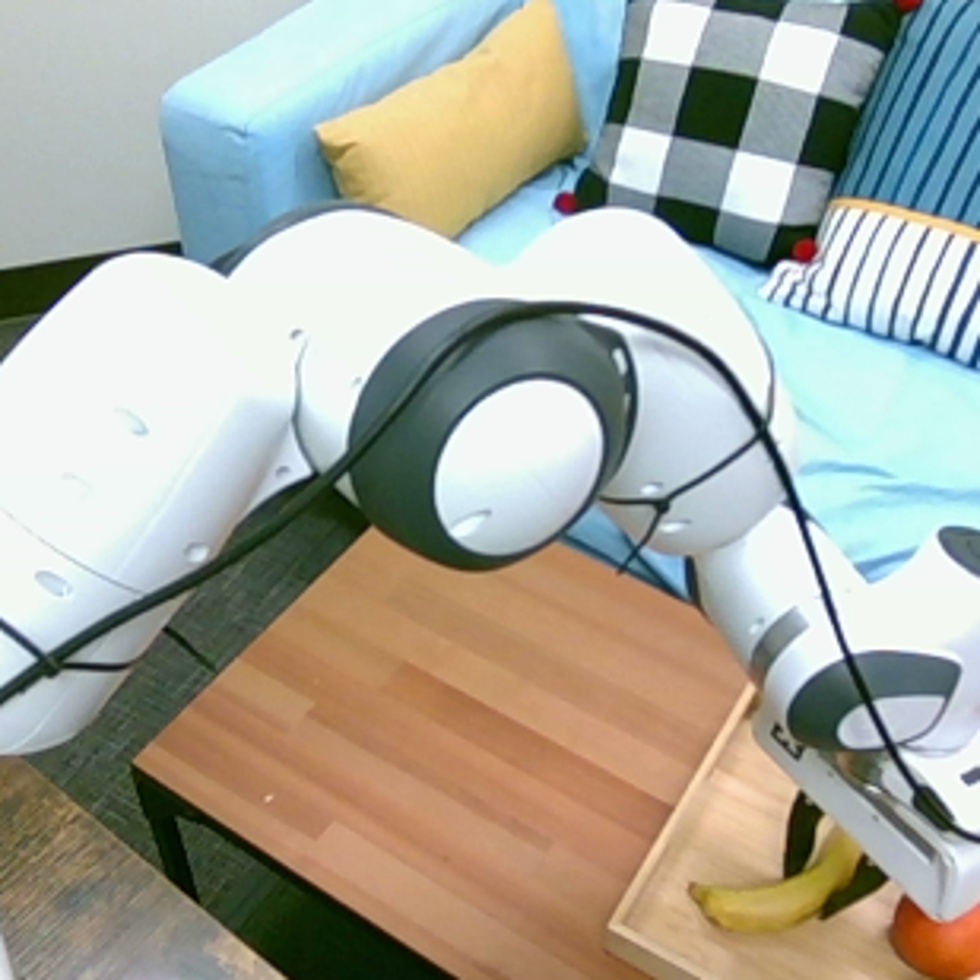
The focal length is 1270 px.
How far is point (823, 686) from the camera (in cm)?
74.1
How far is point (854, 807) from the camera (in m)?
0.90
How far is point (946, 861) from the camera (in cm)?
83.7
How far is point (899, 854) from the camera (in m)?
0.88
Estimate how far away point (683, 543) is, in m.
0.61
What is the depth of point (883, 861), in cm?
89.1
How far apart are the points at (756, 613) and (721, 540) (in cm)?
19.5
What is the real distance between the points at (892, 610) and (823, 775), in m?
0.22
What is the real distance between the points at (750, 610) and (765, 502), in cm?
20.8
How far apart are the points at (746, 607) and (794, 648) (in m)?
0.05
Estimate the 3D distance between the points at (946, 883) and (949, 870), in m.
0.01
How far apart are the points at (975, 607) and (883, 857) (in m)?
0.23
